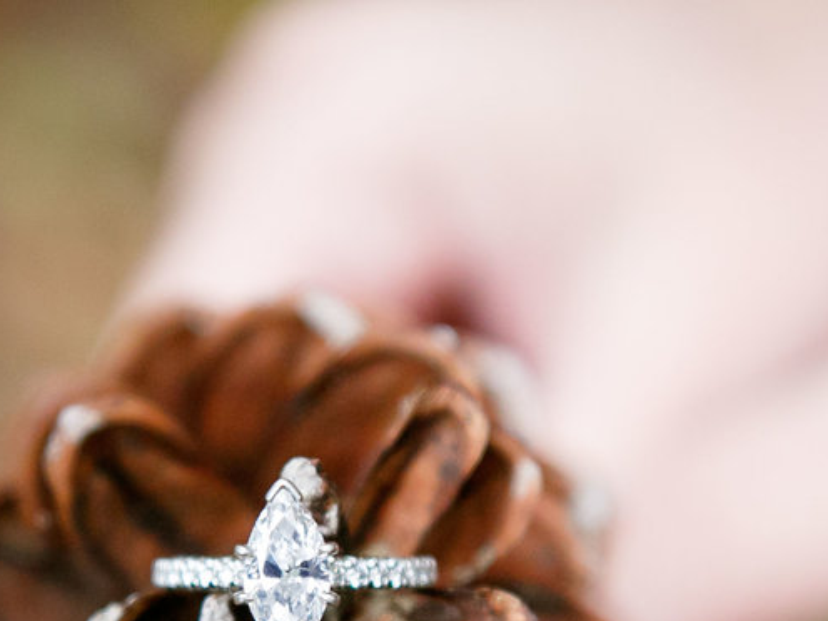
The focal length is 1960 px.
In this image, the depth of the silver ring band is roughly 130 millimetres.
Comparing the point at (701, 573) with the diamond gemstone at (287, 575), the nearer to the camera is the diamond gemstone at (287, 575).
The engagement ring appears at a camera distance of 129 millimetres.
